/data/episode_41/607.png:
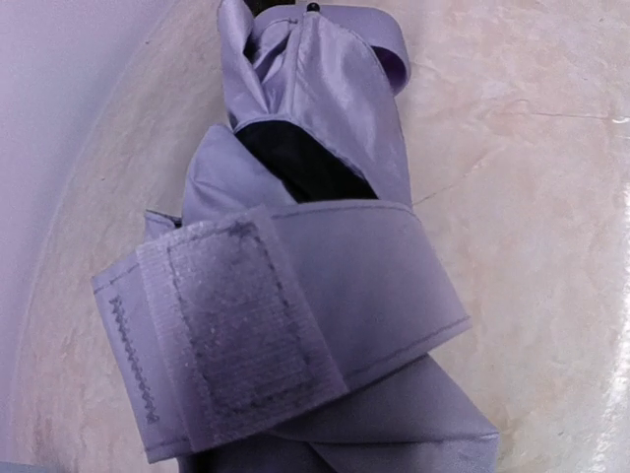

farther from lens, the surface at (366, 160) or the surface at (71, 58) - the surface at (71, 58)
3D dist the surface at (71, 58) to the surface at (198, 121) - 40.6 centimeters
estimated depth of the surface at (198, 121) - 27.9 centimeters
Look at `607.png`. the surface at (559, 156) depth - 12.6 centimeters
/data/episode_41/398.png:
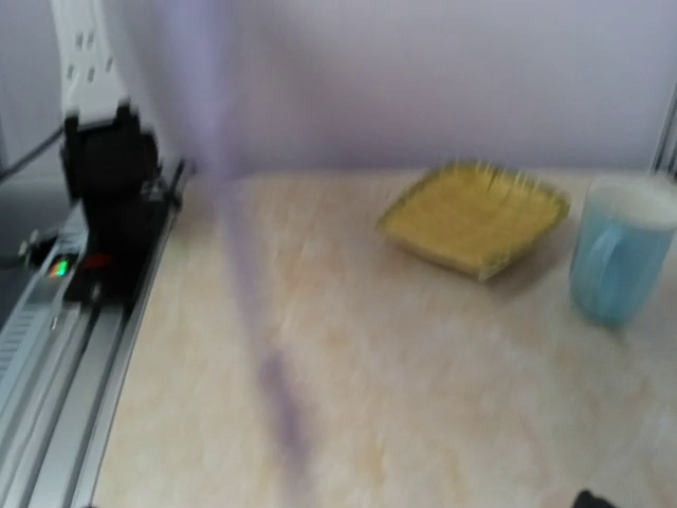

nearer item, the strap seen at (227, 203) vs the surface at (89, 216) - the surface at (89, 216)
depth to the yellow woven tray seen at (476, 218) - 60.3 centimeters
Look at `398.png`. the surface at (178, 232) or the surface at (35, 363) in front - the surface at (35, 363)
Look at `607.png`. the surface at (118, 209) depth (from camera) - 30.5 centimeters
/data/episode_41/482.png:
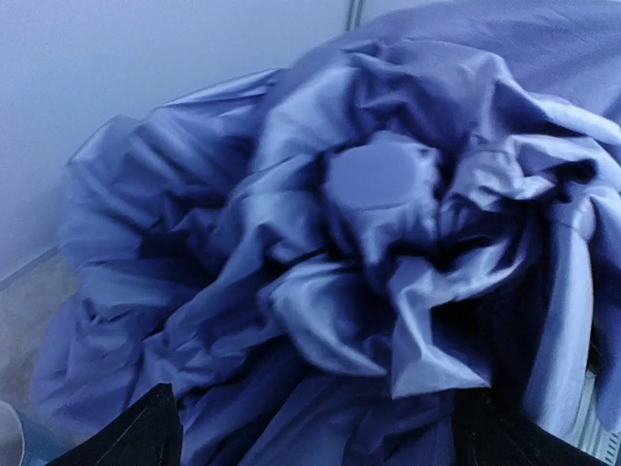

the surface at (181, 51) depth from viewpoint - 46.6 centimeters
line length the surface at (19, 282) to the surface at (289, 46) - 66.6 centimeters
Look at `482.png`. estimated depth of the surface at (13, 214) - 36.4 centimeters
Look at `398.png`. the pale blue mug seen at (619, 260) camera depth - 41.1 centimeters
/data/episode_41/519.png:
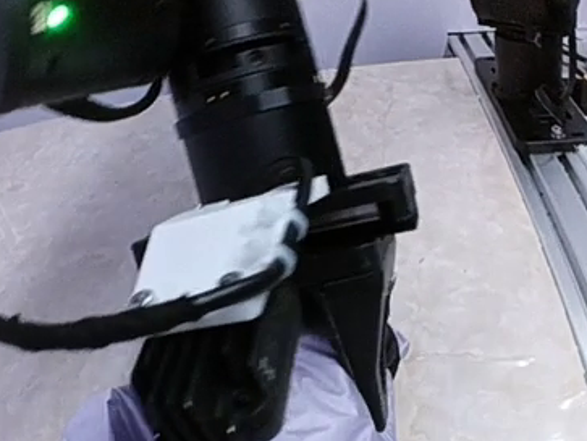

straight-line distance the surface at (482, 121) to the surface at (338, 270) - 33.9 centimeters
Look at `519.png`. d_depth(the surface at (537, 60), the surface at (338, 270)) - 25.1 centimeters
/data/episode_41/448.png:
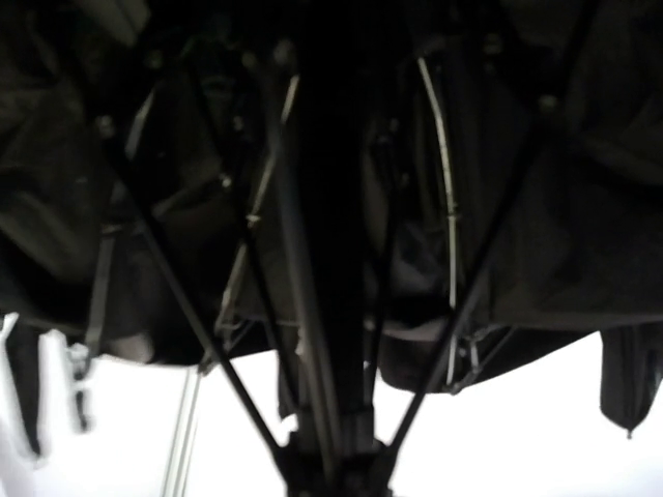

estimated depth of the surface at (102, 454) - 79.8 centimeters
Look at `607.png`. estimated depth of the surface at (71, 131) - 46.6 centimeters
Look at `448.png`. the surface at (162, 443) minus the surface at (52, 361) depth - 13.6 centimeters
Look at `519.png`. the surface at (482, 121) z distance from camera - 47.3 centimeters
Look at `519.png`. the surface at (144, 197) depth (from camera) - 47.1 centimeters
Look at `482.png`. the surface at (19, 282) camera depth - 38.7 centimeters
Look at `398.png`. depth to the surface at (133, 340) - 44.5 centimeters
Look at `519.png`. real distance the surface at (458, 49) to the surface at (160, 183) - 38.3 centimeters
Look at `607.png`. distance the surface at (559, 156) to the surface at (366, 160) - 10.9 centimeters
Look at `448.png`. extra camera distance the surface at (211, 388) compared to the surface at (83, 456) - 12.7 centimeters
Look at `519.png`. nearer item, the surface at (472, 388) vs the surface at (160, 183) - the surface at (472, 388)
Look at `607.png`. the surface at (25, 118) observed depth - 39.1 centimeters
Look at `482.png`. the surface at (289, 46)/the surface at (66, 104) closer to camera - the surface at (66, 104)
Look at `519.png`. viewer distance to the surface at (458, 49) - 63.8 centimeters
